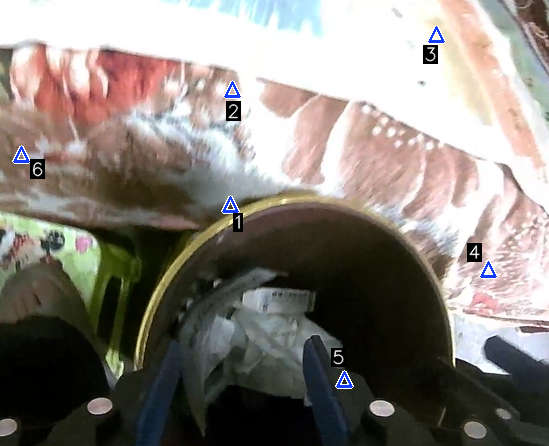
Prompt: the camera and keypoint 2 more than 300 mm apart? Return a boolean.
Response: False

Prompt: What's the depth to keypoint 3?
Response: Depth: 289 mm.

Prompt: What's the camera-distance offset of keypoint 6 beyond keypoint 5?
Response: About 111 mm.

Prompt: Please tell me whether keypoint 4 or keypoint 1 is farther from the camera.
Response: Keypoint 4.

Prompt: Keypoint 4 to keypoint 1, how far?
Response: Close to 282 mm.

